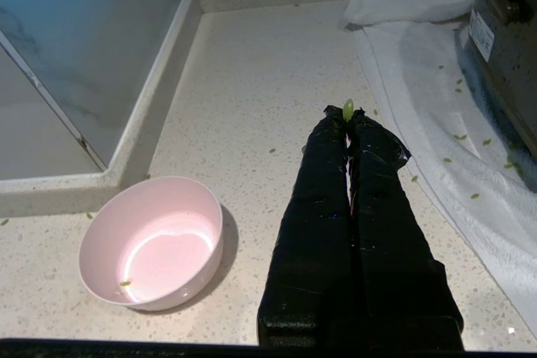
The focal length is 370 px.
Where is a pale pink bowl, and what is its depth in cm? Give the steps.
Position in the image: (152, 243)
Endpoints: (150, 179), (150, 310)
Size in pixels = 310 - 179 = 131 px
Physical size ≈ 11.7 cm
Depth = focal length * physical size / size in pixels = 370 * 11.7 / 131 = 33.0 cm
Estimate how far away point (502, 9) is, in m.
0.306
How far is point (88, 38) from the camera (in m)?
0.346
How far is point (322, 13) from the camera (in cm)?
58.9
